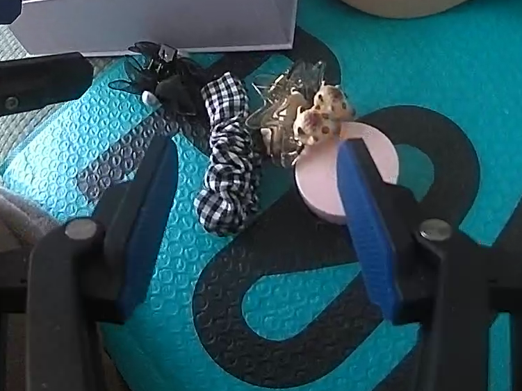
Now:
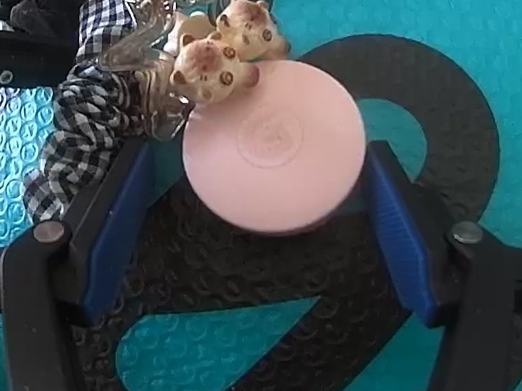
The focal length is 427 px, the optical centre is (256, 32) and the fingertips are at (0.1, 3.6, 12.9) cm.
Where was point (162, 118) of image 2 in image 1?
[283, 154]
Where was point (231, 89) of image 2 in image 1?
[327, 136]
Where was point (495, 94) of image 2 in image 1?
[478, 141]
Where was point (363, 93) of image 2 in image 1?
[398, 140]
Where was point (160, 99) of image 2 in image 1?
[281, 144]
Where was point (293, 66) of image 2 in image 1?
[356, 124]
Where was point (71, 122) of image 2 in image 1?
[226, 158]
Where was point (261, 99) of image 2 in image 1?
[340, 142]
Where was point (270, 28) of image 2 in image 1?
[345, 101]
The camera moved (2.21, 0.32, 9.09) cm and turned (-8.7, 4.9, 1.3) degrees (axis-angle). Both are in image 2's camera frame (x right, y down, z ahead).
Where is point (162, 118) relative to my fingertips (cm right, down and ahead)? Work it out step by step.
Match in image 1: (283, 154)
Lens distortion: small
Corrected for the turn = (283, 154) rotated by (8.7, -4.9, -1.3) degrees = (248, 86)
Parallax in x = 248 − 162 = 86 px
Pixels from centre = 248 − 256 = -8 px
Depth = (focal length × move right − pixels from centre × move ahead) / parallax = (427 × 2.21 − (-8) × 9.09) / 86 = (943.67 − (-72.72)) / 86 = 1016.39 / 86 = 11.8 cm
Right of the camera = (x − centre x) × depth / focal length = (162 − 256) × 11.8 / 427 = -2.6 cm
Down from the camera = (y − centre y) × depth / focal length = (118 − 32) × 11.8 / 427 = 2.4 cm
From the fingertips = (right, down, depth) − fingertips = (-2.6, 2.4, 11.8) − (0.1, 3.6, 12.9) = (-2.7, -1.2, -1.1) cm
Between the fingers? maybe
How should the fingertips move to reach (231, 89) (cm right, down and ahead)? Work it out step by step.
Match in image 1: (327, 136)
Lens distortion: small
Corrected for the turn = (327, 136) rotated by (8.7, -4.9, -1.3) degrees = (290, 67)
Parallax in x = 290 − 231 = 59 px
Pixels from centre = 290 − 256 = 34 px
Depth = (focal length × move right − pixels from centre × move ahead) / parallax = (427 × 2.21 − 34 × 9.09) / 59 = (943.67 − 309.06) / 59 = 634.61 / 59 = 10.8 cm
Right of the camera = (x − centre x) × depth / focal length = (231 − 256) × 10.8 / 427 = -0.6 cm
Down from the camera = (y − centre y) × depth / focal length = (89 − 32) × 10.8 / 427 = 1.4 cm
From the fingertips = (right, down, depth) − fingertips = (-0.6, 1.4, 10.8) − (0.1, 3.6, 12.9) = (-0.7, -2.2, -2.1) cm
Between the fingers? no
